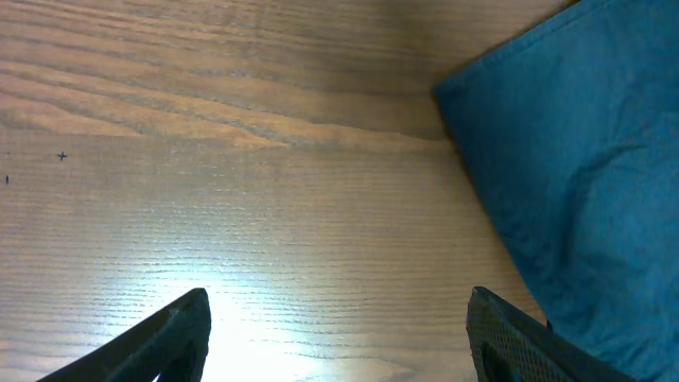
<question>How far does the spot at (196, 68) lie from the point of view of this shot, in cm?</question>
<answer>25.9 cm</answer>
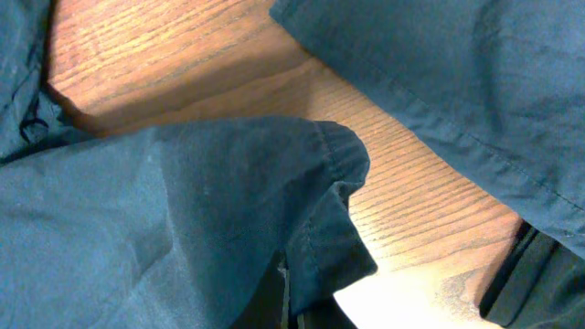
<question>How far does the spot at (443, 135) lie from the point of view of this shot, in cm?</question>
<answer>20.4 cm</answer>
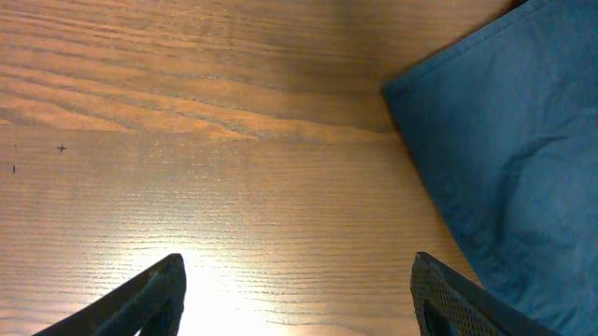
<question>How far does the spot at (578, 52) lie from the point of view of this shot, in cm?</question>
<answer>29.7 cm</answer>
